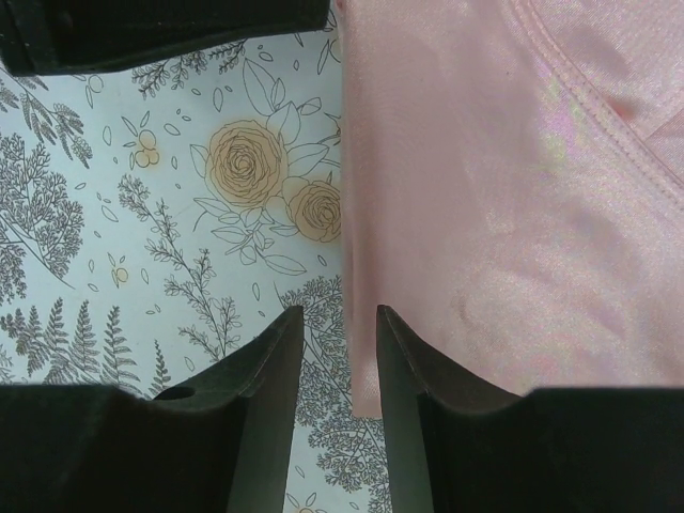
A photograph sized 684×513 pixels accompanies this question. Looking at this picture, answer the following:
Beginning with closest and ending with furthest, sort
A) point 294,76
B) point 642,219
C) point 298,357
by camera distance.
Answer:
1. point 298,357
2. point 642,219
3. point 294,76

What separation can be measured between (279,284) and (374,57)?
10.6 centimetres

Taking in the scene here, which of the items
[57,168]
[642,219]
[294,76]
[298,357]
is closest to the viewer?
[298,357]

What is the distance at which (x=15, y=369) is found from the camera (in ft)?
0.83

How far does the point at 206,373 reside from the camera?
0.09 metres

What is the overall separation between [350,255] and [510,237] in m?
0.07

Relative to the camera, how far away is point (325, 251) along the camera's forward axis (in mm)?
190

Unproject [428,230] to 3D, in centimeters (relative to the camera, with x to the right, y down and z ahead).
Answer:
(3.5, -1.3, 17.2)

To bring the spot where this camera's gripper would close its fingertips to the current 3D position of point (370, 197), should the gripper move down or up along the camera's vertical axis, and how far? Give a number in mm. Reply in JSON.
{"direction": "up", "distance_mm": 46}

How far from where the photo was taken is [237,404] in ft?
0.21

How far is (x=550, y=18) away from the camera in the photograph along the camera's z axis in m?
0.14

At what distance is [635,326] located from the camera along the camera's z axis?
6.52 inches

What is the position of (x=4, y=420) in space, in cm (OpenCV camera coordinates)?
(-2.7, 1.3, 3.3)

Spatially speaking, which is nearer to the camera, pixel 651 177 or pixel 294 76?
pixel 651 177

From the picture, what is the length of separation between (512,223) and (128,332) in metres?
0.20

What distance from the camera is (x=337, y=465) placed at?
0.703ft

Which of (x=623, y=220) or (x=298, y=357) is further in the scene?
(x=623, y=220)

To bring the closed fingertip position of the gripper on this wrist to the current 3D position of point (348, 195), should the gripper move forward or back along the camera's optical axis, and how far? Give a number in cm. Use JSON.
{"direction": "forward", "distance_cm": 2.8}

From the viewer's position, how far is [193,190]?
19.9 cm

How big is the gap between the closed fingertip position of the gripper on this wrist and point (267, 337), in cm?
4.3

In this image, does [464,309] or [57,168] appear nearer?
[464,309]

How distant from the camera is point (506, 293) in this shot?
0.569 ft

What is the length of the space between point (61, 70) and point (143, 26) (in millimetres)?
22

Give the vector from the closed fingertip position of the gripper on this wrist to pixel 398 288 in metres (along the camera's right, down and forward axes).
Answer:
(0.025, -0.008, 0.031)

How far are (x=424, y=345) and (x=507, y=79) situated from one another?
10.6 centimetres

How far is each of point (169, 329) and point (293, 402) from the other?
0.12m

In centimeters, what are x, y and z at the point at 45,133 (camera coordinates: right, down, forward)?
(-15.1, -6.5, 21.2)
